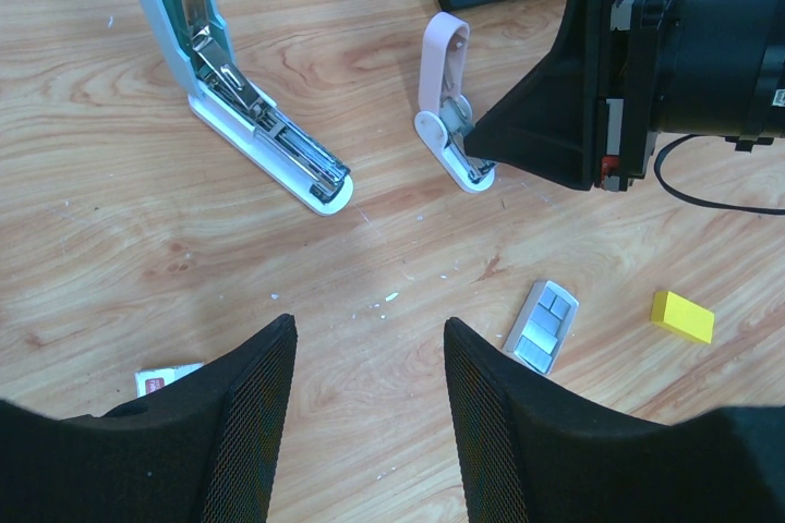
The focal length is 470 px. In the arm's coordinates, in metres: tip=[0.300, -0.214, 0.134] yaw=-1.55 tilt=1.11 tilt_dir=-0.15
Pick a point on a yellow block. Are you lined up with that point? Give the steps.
Yellow block: pixel (678, 315)
Spot straight below the gripper: (298, 340)
Error right in the image ≈ 0.281 m
Error up in the image ≈ 0.026 m
Image right, in the arm's axes = (cos(yaw), sin(yaw)) = (cos(-1.55), sin(-1.55)) = (0.021, -1.000)
Image up, in the arm's axes = (-sin(yaw), cos(yaw)) = (1.000, 0.021)
Move = error right · image right + error up · image up = 0.281 · (0.021, -1.000) + 0.026 · (1.000, 0.021) = (0.032, -0.280) m
Goal = tip + move = (0.300, -0.214) + (0.032, -0.280) = (0.332, -0.494) m
Distance to move = √(0.032² + (-0.280)²) = 0.282 m
Lined up (within 0.02 m)? 0.282 ≥ 0.02, so no
